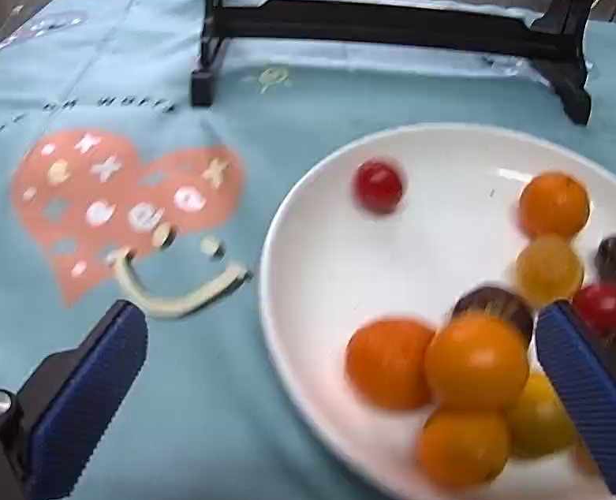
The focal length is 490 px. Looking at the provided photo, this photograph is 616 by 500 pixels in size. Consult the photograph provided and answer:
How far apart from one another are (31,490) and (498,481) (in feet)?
0.601

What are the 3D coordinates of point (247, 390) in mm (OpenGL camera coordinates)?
(-28, -65, -214)

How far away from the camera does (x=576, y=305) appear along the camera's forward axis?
0.219 m

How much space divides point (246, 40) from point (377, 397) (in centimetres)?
37.5

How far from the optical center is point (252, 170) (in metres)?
0.309

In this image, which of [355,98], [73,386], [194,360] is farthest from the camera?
[355,98]

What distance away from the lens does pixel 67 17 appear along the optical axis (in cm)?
46.1

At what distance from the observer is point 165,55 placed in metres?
0.419

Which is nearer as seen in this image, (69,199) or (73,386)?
(73,386)

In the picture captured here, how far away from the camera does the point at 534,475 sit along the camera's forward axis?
18.4 centimetres

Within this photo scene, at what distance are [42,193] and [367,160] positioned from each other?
208mm

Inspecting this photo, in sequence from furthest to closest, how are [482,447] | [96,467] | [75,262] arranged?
[75,262]
[96,467]
[482,447]

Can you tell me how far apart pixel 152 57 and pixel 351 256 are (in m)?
0.291

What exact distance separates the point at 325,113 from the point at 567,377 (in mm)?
300

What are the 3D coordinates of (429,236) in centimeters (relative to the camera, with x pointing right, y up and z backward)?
(7.2, 0.7, -28.1)

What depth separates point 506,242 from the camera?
0.280 m

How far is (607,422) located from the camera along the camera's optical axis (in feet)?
0.247

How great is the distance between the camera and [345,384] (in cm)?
21.3

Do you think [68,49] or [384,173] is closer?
[384,173]

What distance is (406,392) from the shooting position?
19.1 cm

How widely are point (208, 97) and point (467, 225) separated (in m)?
0.222

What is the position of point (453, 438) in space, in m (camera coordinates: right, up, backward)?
(0.052, -0.072, -0.167)
